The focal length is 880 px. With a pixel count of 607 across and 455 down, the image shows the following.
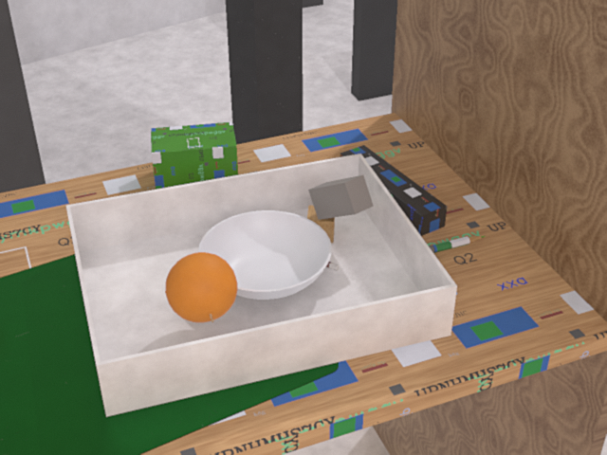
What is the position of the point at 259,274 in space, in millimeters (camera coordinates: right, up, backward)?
(-56, -59, -1115)

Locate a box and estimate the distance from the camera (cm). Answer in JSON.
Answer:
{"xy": [193, 154], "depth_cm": 124.2}

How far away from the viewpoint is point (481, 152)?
1.237 m

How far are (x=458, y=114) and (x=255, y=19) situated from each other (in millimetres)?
1051

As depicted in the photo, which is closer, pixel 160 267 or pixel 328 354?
pixel 328 354

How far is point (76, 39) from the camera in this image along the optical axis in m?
3.490

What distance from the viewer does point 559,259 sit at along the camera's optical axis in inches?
43.96

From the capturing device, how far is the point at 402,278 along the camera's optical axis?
1.114 meters

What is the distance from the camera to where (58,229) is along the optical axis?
3.963 feet

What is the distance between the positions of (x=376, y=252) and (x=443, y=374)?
22.6 centimetres

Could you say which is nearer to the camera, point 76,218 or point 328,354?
point 328,354

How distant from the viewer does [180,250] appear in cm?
116.2

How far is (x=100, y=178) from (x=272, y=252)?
0.326 meters

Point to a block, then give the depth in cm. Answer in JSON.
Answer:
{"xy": [340, 197], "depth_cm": 110.3}

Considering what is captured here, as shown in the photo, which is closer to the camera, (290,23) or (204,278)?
(204,278)

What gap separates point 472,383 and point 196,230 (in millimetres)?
430

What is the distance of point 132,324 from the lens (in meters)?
1.046

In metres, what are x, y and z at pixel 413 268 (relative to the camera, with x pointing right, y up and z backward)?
(0.137, -0.051, -1.095)

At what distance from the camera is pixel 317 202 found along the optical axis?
1145mm
